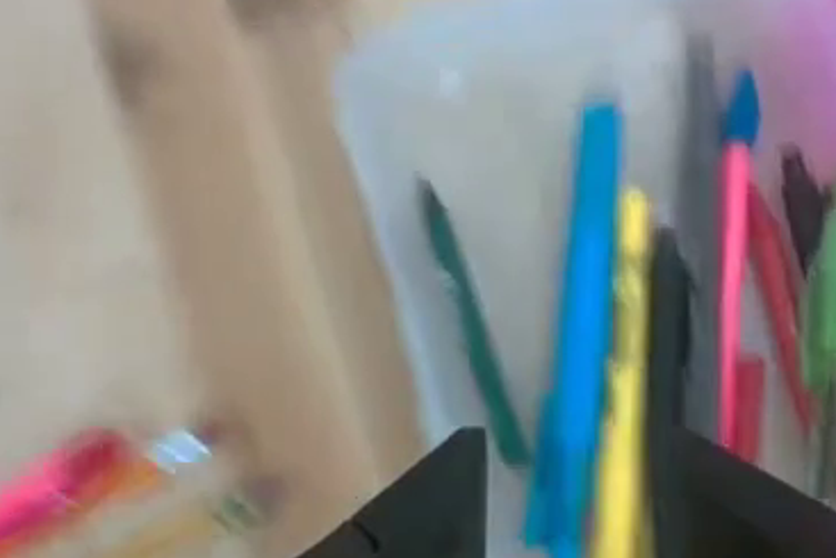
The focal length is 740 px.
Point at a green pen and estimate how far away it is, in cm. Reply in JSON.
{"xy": [506, 427], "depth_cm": 21.3}
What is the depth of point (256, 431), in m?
0.221
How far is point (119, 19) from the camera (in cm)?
23.5
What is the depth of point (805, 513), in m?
0.077
